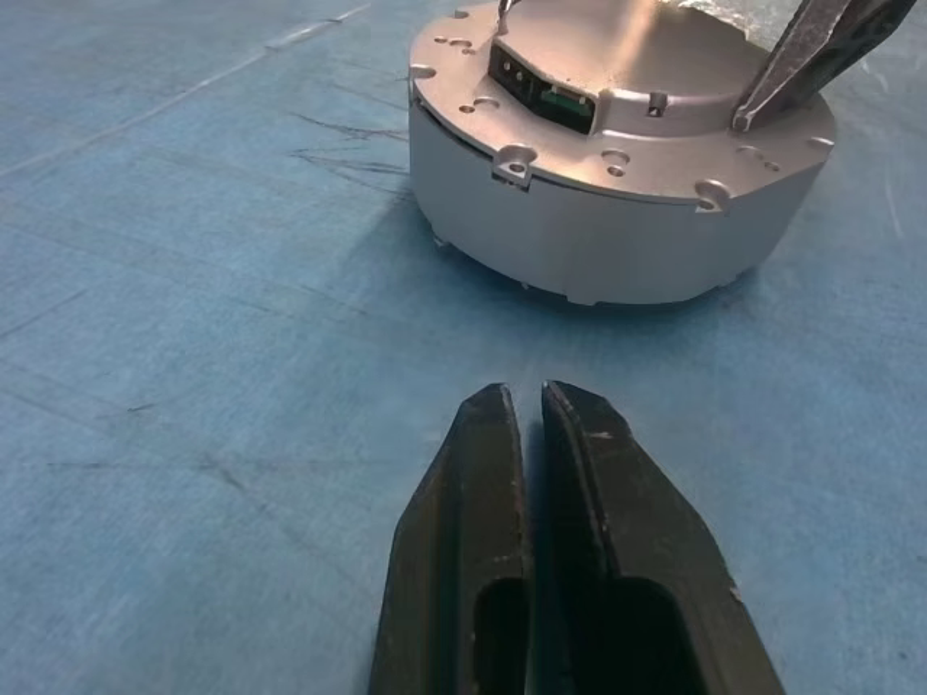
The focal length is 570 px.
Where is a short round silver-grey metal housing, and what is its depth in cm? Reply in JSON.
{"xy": [614, 187], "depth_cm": 9.8}
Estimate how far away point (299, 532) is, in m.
0.092
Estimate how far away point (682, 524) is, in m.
0.065
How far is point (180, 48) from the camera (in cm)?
21.0
